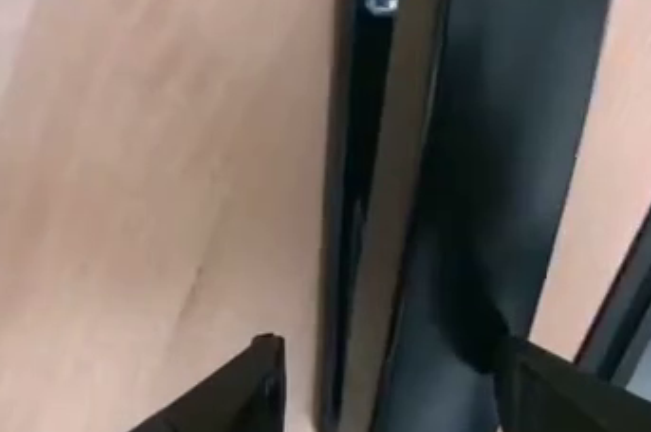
- To get the tool pointing straight at the black stapler at (420, 199), which way do I go and by how much?
- Right: 0.002 m / up: 0.032 m
